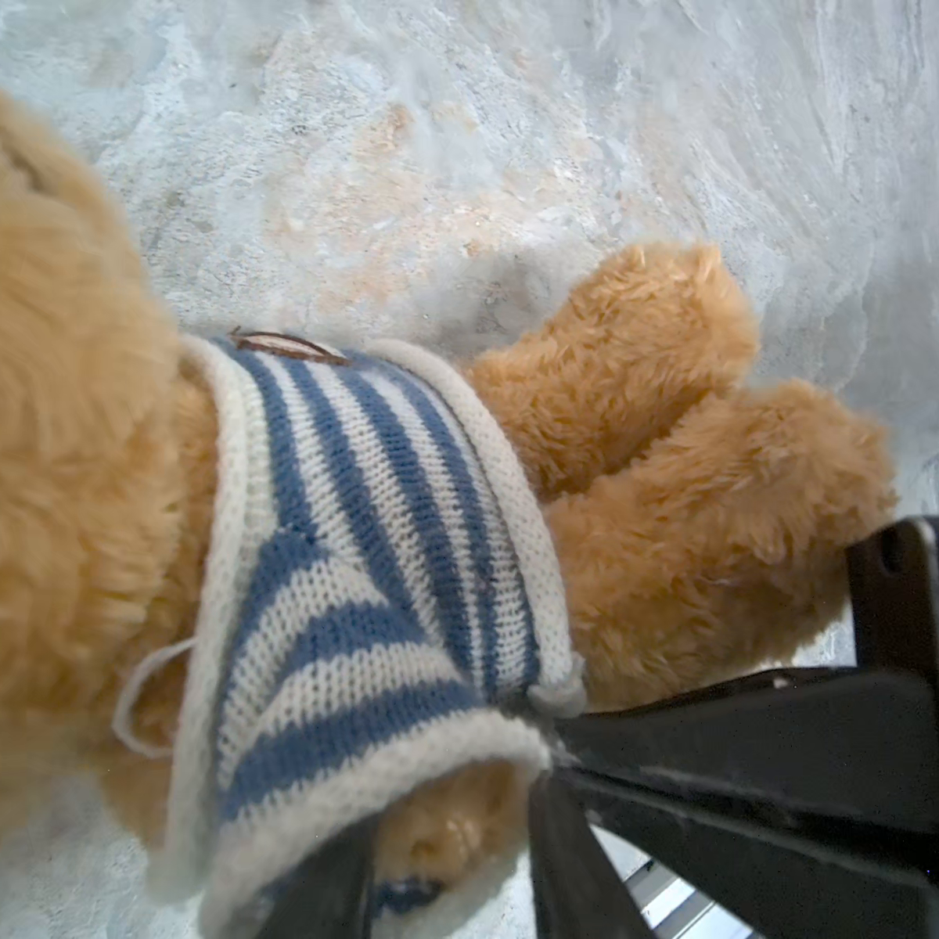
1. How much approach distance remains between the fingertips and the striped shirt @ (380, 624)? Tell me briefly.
Close to 1.1 cm.
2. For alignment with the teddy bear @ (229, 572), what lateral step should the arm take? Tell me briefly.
Around 3.6 cm left.
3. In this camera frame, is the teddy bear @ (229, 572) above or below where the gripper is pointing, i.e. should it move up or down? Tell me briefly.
Camera frame says up.
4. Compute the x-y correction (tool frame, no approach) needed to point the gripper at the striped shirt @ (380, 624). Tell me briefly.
Shift 1.1 cm left and 2.9 cm up.
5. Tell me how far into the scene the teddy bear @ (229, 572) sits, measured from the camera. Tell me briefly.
I'd say 8.7 cm.
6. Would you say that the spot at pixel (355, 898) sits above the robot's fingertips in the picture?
No.
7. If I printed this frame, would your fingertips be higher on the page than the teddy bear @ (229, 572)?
No.
